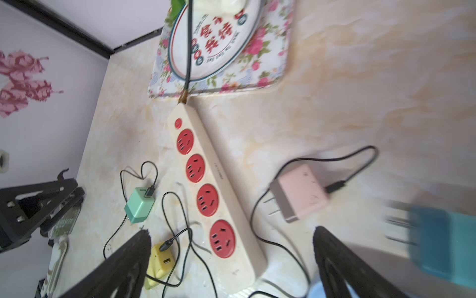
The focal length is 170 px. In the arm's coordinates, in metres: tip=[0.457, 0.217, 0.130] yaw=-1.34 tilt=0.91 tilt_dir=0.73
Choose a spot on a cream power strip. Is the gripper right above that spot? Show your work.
Cream power strip: pixel (221, 190)
Where the gripper would land: (285, 219)
Offset right in the picture: about -0.068 m
Offset up in the picture: about 0.028 m
Picture right, in the arm's axes = (cos(yaw), sin(yaw)) = (cos(-1.34), sin(-1.34)) = (0.229, -0.973)
Picture up, in the arm's axes = (-sin(yaw), cos(yaw)) = (0.973, 0.229)
Move = offset right * picture right + offset up * picture up = -0.068 * (0.229, -0.973) + 0.028 * (0.973, 0.229) = (0.012, 0.073) m
Target = tip + move = (0.457, 0.217) + (0.012, 0.073) = (0.469, 0.290) m
Distance to move = sqrt(0.012^2 + 0.073^2) = 0.074 m
Lined up (within 0.02 m)? 0.074 >= 0.02, so no
